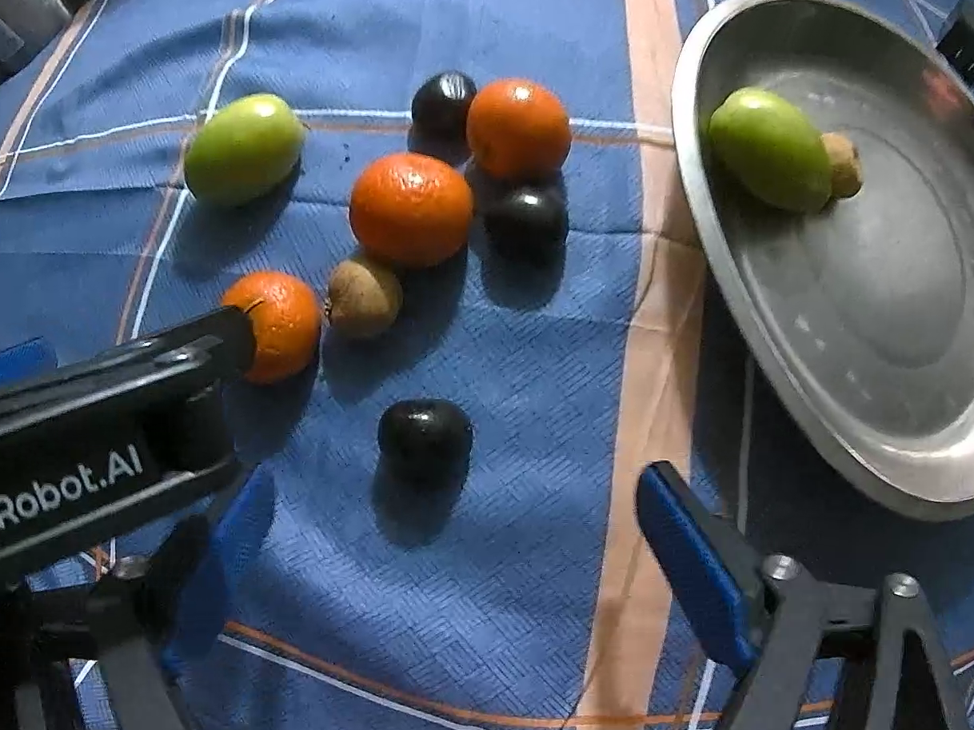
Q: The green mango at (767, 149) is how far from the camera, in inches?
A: Estimated at 5.2 inches.
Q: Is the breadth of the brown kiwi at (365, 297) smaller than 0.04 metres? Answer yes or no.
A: yes
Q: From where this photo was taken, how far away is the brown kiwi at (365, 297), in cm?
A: The brown kiwi at (365, 297) sits about 14.6 centimetres away.
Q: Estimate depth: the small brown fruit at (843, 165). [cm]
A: About 13.5 centimetres from the camera.
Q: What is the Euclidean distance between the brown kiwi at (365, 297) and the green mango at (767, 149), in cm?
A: About 14.3 centimetres.
